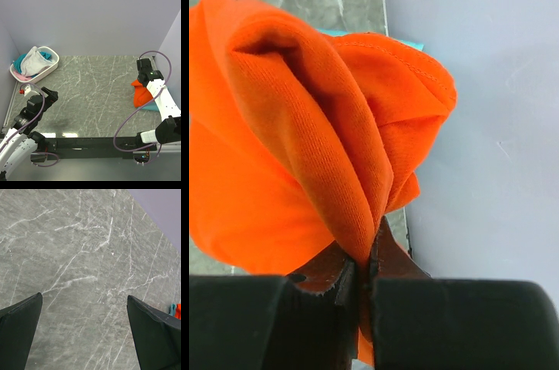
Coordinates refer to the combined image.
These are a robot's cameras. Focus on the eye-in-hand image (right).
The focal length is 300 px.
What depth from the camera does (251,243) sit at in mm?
180

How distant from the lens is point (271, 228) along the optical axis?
171mm

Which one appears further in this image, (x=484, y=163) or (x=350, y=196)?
(x=484, y=163)

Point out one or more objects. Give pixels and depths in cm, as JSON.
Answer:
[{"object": "orange tee", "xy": [296, 154], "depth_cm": 9.3}]

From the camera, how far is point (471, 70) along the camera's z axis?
321 millimetres

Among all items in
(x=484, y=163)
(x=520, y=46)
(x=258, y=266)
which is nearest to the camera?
(x=258, y=266)

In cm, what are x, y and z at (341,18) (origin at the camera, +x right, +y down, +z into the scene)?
(-3.5, -18.5, 33.2)

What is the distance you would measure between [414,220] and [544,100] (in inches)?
10.10

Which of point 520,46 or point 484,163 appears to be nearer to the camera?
point 520,46

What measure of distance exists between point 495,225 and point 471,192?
0.048 m

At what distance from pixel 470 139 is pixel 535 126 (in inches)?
3.15

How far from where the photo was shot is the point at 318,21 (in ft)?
1.047

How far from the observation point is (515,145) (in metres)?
0.305

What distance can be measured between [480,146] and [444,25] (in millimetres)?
141

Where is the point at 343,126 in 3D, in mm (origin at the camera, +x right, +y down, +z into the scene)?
(-10, -20, 102)

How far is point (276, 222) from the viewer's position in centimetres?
16.8

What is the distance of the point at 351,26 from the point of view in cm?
34.1

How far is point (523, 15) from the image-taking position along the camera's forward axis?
26.1 centimetres
